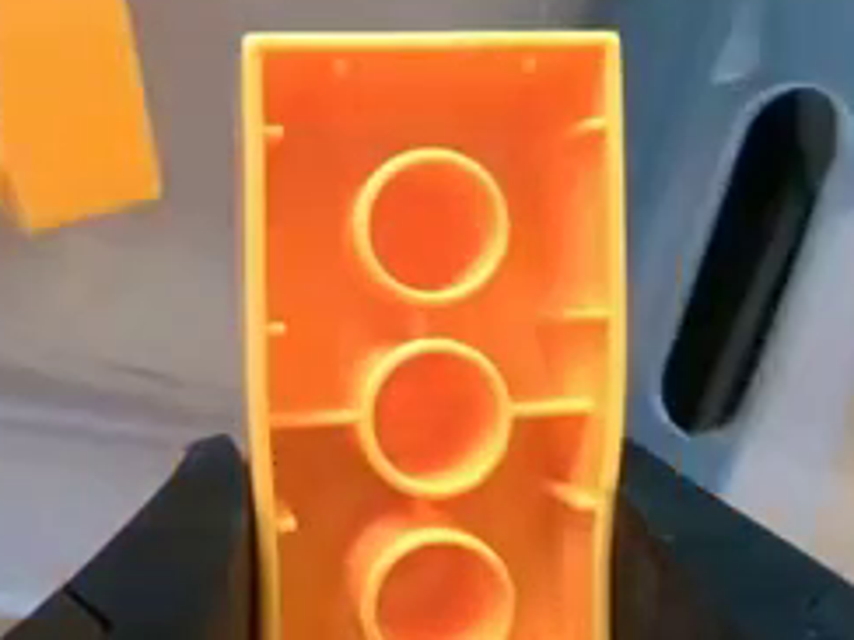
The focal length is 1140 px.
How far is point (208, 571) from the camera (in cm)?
8.0
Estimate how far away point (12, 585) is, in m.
0.199
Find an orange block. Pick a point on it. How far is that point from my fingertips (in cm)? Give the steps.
Where the fingertips would meet: pixel (414, 497), depth ≈ 10.9 cm
Orange block: pixel (435, 169), depth ≈ 9.0 cm
Ahead = object depth − fingertip depth = 9.0 − 10.9 = -1.9 cm
Right of the fingertips ≈ 0.0 cm
Down from the fingertips ≈ -2.9 cm
Total distance = √(ahead² + right² + down²) = √((-1.9)² + 0.0² + (-2.9)²) = 3.5 cm
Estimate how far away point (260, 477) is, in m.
0.090
